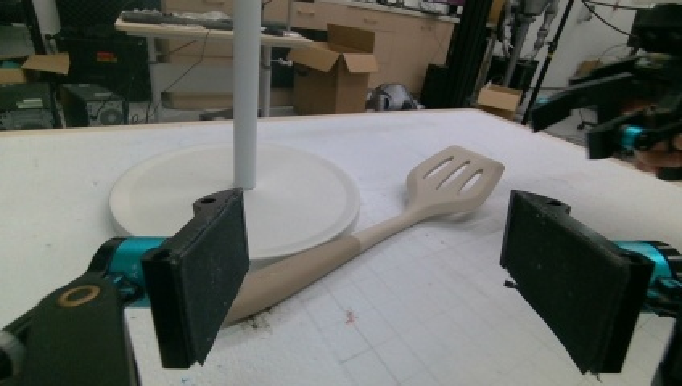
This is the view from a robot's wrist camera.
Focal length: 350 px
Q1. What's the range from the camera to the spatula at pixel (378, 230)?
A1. Somewhere near 0.282m.

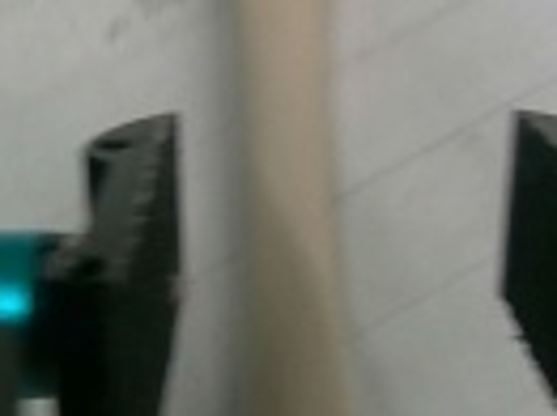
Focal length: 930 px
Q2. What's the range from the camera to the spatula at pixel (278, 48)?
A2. Somewhere near 0.150m.

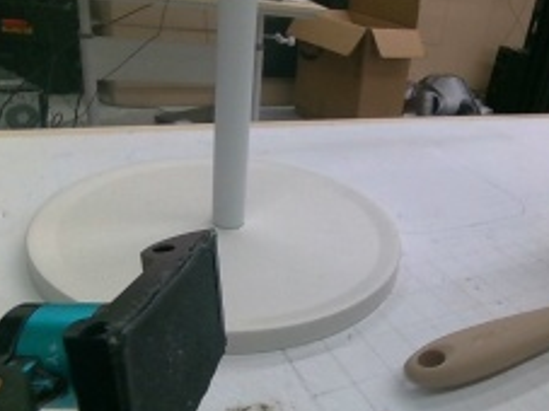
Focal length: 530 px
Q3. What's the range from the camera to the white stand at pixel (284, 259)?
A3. Somewhere near 0.288m.

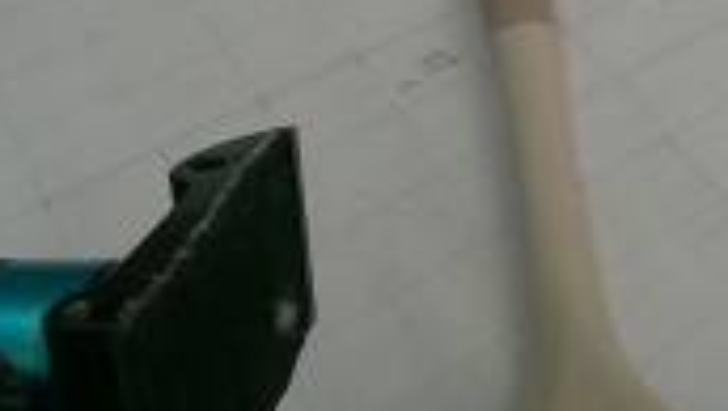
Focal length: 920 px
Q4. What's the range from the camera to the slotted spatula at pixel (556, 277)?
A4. Somewhere near 0.177m.

